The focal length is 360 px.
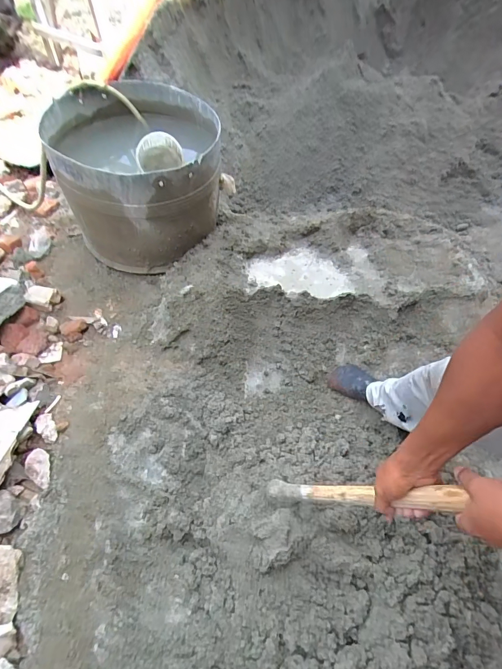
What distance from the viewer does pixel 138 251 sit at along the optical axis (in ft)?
3.978

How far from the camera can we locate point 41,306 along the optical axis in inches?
47.73

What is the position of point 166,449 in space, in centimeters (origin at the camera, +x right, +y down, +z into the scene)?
(-24.5, 33.4, 105.0)

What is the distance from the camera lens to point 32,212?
57.24 inches

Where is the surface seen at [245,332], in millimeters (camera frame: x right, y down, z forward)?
(-18, -7, 1207)

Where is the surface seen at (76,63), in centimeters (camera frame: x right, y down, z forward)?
(-100.8, -156.5, 208.2)

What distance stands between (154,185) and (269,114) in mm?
853

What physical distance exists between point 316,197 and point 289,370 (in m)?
0.755

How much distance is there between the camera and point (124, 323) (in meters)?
1.238

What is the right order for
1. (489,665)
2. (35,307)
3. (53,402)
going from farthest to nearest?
(35,307) → (53,402) → (489,665)

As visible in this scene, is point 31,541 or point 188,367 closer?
point 31,541

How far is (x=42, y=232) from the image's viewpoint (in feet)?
4.510

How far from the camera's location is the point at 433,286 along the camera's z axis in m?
1.164

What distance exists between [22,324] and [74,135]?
0.653 m

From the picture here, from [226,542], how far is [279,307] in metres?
0.700

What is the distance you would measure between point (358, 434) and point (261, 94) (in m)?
1.570

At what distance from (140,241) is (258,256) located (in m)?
0.408

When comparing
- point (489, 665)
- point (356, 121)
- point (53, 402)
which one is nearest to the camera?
point (489, 665)

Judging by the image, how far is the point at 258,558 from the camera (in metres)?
0.836

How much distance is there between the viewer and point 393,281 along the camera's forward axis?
1.215 metres

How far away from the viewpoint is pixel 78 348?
117.0 centimetres

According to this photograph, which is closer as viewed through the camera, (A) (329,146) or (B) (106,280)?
(B) (106,280)

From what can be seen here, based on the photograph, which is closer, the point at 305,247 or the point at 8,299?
the point at 8,299
